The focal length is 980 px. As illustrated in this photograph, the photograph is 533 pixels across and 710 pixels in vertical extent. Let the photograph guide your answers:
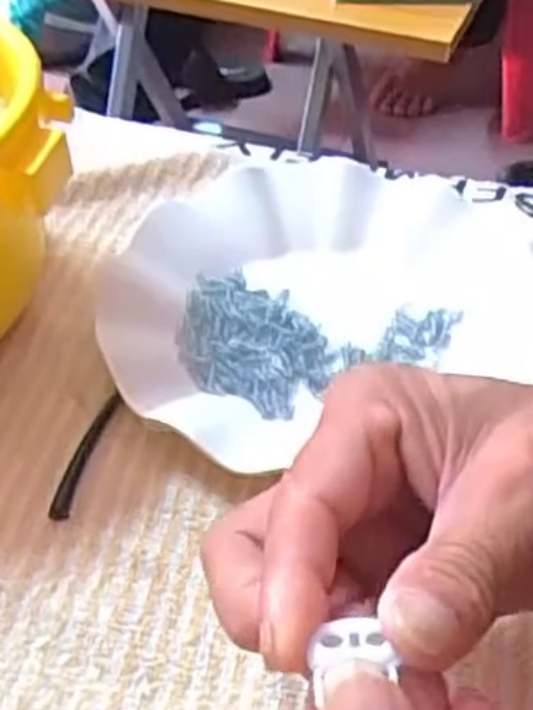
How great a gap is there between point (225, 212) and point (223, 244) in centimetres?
1.5

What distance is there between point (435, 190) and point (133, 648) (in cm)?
25.8

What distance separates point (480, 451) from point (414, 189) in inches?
9.34

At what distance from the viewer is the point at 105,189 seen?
0.488m

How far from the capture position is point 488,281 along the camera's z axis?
0.430 m

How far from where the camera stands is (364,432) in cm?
25.5

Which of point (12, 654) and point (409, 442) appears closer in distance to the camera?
point (409, 442)

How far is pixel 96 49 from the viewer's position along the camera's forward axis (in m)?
1.224

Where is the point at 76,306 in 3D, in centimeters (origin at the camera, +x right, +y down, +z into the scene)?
(-8.4, -2.2, 43.5)

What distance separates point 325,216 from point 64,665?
0.238m

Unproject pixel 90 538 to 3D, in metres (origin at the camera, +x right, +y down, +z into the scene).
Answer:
(-0.062, 0.065, 0.349)

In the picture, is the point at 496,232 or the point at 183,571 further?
the point at 496,232

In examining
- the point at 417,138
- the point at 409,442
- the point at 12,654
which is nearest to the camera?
the point at 409,442

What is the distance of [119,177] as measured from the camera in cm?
49.4

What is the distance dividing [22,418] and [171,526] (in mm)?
82

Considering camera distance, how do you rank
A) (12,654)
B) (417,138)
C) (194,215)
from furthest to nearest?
1. (417,138)
2. (194,215)
3. (12,654)

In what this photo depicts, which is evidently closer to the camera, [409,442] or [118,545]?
[409,442]

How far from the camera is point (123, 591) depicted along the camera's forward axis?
13.08 inches

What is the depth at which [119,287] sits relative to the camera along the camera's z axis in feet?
1.345

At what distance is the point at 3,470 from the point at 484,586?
0.204m

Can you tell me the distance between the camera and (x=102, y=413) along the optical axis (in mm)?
386

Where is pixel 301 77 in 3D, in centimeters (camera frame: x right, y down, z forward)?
(5.4, -41.9, 147.3)

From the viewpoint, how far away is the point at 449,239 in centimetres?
44.9
